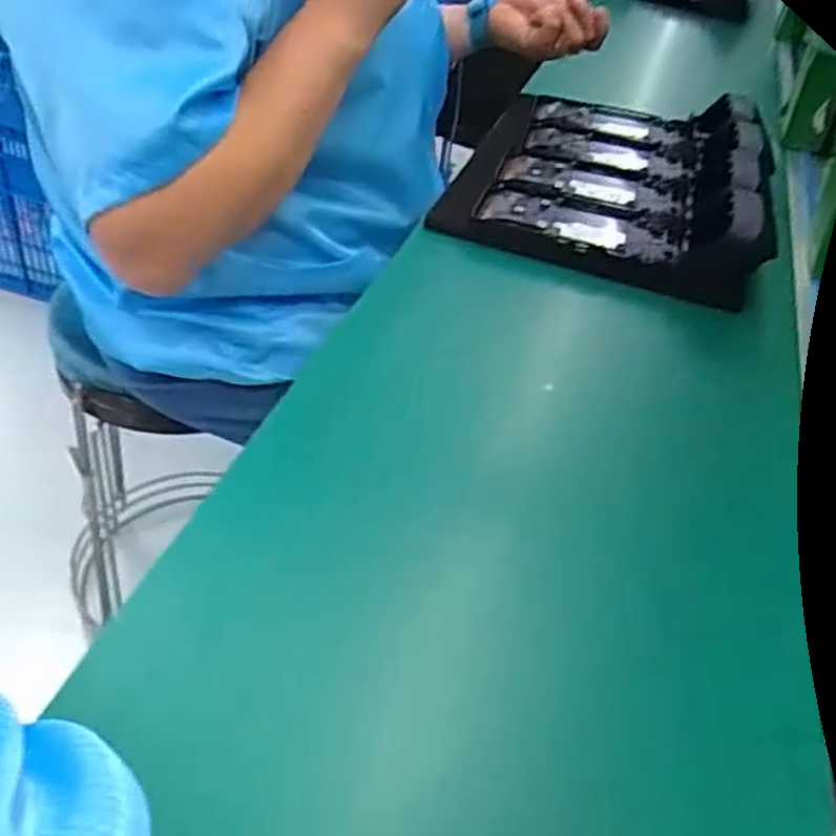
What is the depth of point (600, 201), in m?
0.67
